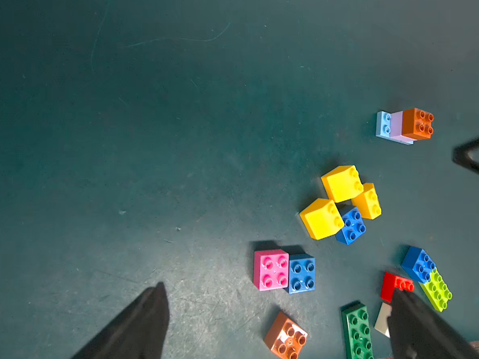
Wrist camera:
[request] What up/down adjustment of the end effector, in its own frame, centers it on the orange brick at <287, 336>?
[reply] 187 mm down
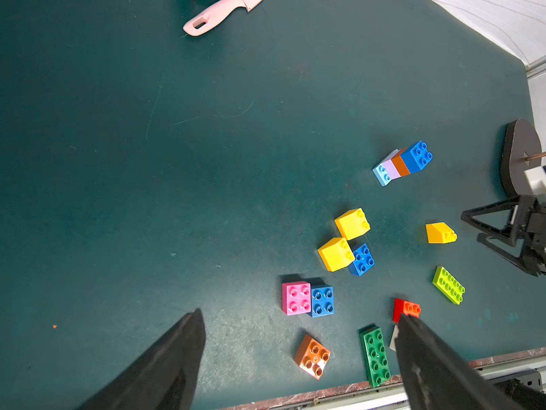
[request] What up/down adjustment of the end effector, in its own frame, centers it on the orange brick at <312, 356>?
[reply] 191 mm down
